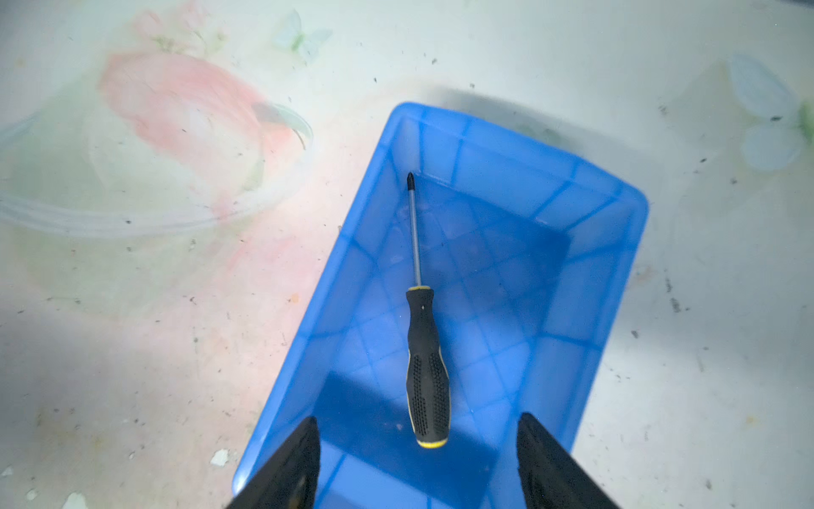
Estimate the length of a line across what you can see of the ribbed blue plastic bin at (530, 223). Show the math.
Physical size ≈ 13.4 cm
Edges: (317, 286), (585, 402)
Size in the image = sqrt((585 - 317)^2 + (402 - 286)^2) = 292 px
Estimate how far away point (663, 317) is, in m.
0.186
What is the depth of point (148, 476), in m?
0.188
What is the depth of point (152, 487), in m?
0.187
